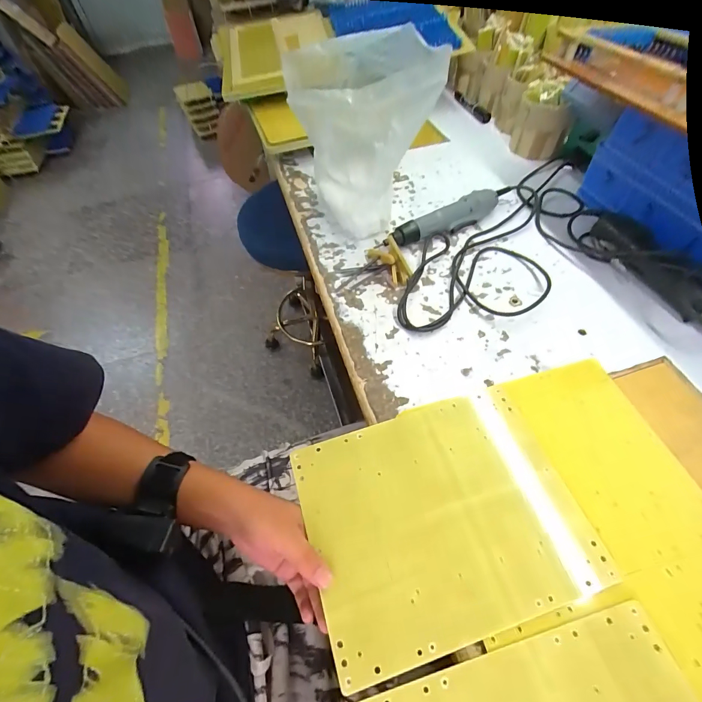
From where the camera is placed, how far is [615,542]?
1.034ft

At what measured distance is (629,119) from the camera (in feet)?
1.57

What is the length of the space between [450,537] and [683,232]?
0.49 m

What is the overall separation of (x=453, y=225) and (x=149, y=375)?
123.4 centimetres

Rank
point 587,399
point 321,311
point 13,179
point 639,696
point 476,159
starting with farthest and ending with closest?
point 13,179 > point 321,311 > point 476,159 > point 587,399 > point 639,696

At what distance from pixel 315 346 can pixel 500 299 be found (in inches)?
32.48

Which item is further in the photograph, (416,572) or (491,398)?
(491,398)

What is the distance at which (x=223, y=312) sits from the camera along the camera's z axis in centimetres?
148.9

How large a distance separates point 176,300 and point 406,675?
1584mm

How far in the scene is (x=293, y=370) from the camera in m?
1.35

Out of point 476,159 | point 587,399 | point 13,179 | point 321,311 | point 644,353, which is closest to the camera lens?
point 587,399

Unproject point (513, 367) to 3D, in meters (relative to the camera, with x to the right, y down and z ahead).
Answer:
(0.193, 0.020, 0.425)

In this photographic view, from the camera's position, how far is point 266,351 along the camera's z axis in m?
1.38

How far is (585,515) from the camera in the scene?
0.33 m

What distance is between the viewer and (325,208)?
1.999 ft

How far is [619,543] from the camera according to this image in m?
0.31

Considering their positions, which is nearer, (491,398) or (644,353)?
(491,398)

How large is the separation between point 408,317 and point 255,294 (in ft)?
3.83

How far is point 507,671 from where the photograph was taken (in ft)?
0.89

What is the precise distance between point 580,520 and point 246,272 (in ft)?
5.11

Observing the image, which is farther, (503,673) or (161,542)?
(161,542)

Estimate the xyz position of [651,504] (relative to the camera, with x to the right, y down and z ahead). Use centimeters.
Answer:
(27.9, 14.3, 33.1)

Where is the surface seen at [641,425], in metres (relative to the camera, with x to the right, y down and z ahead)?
(0.308, 0.079, 0.378)
